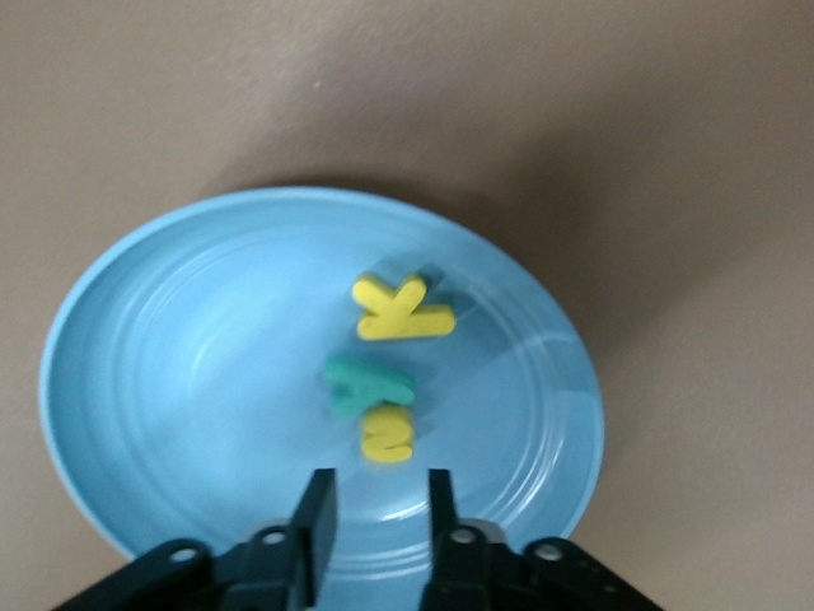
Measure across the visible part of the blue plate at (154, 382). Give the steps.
Physical span ~ 18.9 cm
Edge pixels: (54, 319), (596, 474)
Span in the image = sqrt((596 - 54)**2 + (474 - 319)**2) = 564 px
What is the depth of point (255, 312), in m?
0.171
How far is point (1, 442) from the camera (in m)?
0.209
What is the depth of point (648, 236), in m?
0.167
